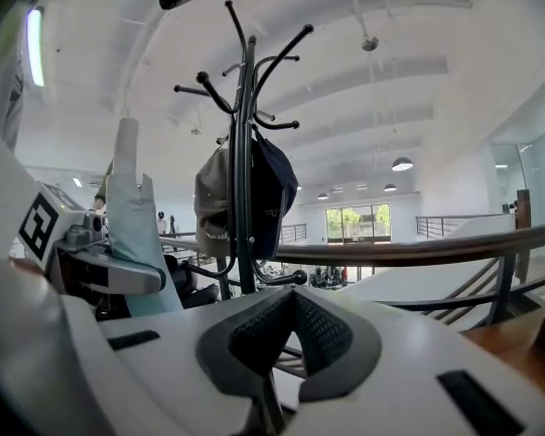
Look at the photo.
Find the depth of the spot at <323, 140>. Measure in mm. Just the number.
3891
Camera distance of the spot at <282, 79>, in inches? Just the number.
90.5
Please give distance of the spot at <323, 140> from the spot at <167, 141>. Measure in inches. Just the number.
168.3
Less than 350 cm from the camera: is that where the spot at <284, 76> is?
yep
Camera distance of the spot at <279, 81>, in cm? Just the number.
235.2
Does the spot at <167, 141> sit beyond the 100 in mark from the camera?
yep
